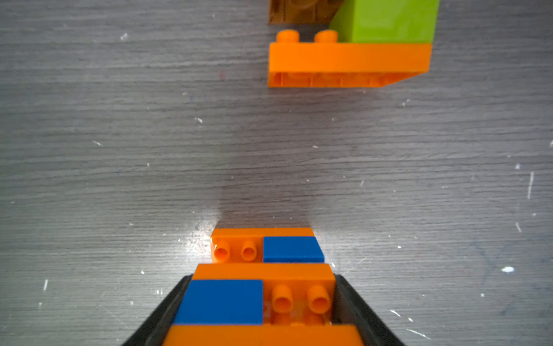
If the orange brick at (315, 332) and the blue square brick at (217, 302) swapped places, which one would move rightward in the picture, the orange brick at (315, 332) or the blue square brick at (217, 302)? The blue square brick
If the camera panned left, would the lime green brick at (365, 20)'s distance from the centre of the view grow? Yes
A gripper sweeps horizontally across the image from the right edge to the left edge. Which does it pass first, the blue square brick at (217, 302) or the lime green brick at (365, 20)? The lime green brick
